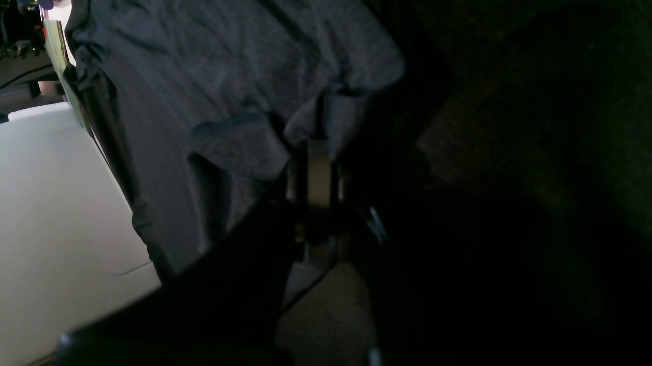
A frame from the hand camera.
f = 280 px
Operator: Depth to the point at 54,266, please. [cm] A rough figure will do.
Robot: Approx. 64 cm
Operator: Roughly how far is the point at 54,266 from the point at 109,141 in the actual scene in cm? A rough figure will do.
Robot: Approx. 38 cm
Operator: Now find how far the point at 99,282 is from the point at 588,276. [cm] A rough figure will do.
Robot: Approx. 86 cm
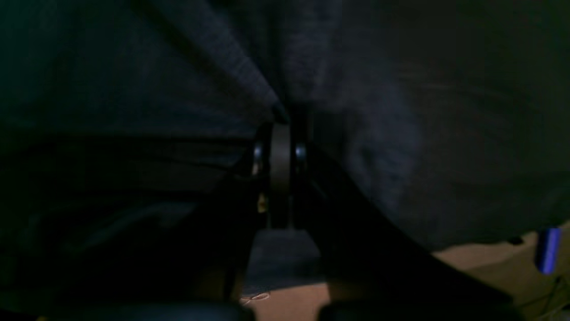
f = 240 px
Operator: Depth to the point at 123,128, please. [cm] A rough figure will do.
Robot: Approx. 14 cm
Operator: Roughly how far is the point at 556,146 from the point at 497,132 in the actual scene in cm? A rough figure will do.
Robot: Approx. 5 cm
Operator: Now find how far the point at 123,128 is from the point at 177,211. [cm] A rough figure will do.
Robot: Approx. 6 cm
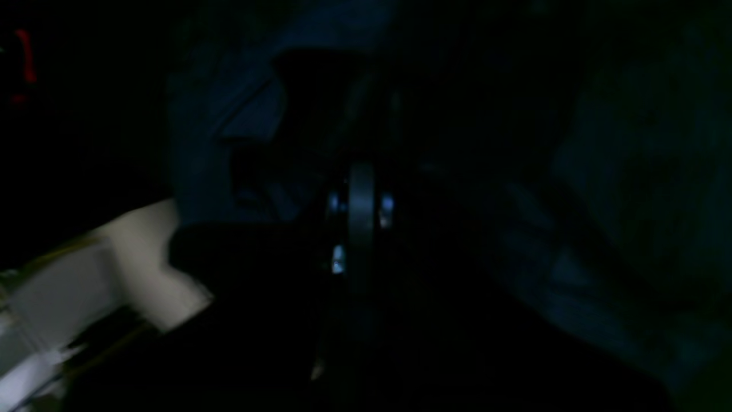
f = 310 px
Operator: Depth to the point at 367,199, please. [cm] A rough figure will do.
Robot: Approx. 9 cm
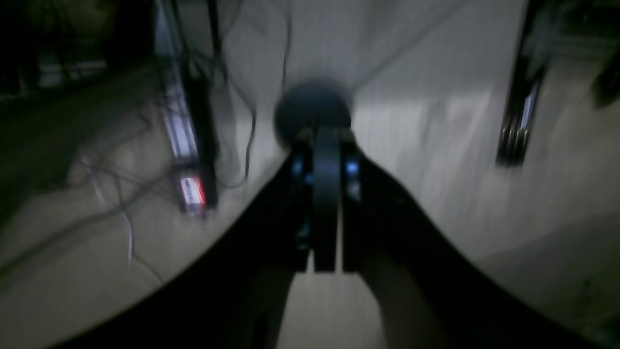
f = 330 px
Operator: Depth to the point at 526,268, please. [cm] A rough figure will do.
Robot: Approx. 31 cm
